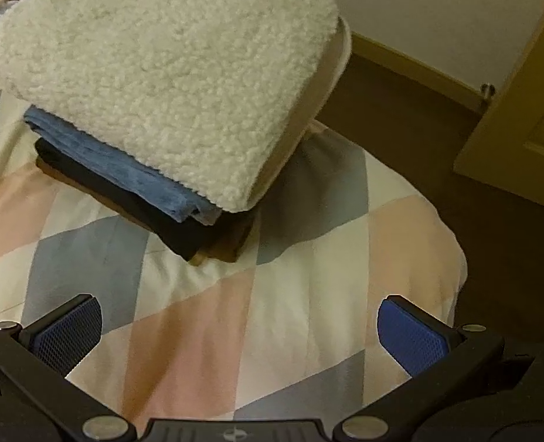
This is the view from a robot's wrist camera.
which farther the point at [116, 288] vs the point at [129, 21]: The point at [116, 288].
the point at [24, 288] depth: 0.399 metres.
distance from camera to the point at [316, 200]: 0.472 metres.
